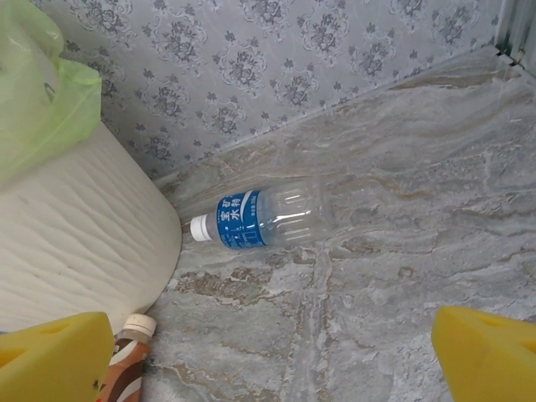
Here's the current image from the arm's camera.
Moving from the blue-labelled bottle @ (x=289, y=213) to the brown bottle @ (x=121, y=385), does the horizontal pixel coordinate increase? no
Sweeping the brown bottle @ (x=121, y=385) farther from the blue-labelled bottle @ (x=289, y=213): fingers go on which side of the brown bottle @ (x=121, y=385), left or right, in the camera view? right
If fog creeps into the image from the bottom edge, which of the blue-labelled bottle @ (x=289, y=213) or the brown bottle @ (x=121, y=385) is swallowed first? the brown bottle
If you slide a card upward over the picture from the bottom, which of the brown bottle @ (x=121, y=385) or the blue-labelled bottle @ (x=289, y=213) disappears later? the blue-labelled bottle
